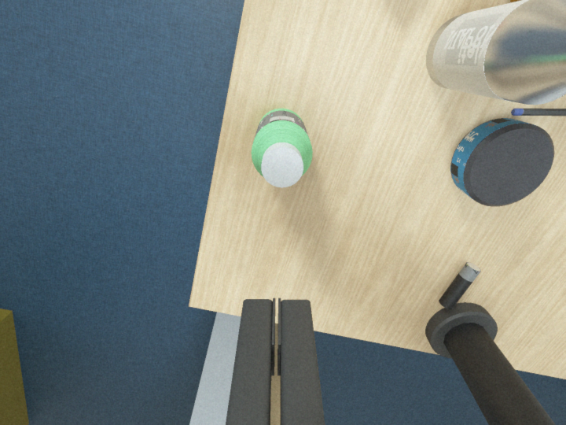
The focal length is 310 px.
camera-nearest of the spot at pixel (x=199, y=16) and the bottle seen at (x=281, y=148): the bottle seen at (x=281, y=148)
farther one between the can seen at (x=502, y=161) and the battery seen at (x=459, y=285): the battery
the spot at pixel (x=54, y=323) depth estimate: 143 cm
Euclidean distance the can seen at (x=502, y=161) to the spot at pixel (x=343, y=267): 20 cm
